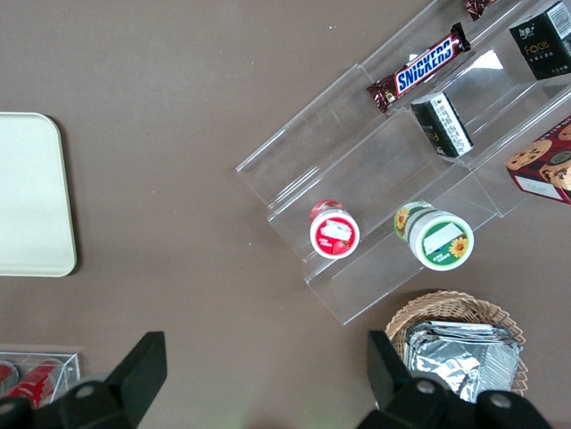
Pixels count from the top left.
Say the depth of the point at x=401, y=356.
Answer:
528 millimetres
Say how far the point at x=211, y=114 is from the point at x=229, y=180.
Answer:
102 millimetres
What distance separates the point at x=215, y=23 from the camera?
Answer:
492 millimetres
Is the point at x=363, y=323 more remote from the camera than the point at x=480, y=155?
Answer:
yes
